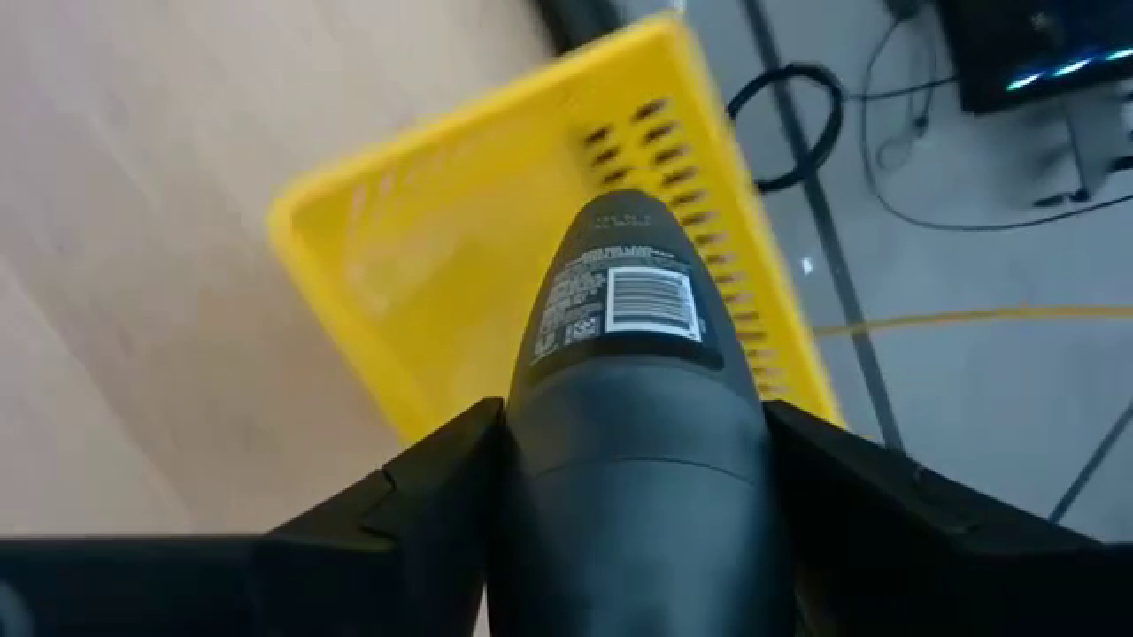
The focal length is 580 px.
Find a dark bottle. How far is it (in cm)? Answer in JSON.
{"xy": [618, 303], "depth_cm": 9.5}
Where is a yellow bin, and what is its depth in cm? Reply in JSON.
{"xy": [443, 211], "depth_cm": 17.5}
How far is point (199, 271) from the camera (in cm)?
14.5
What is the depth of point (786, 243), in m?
1.411
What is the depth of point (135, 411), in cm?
13.9
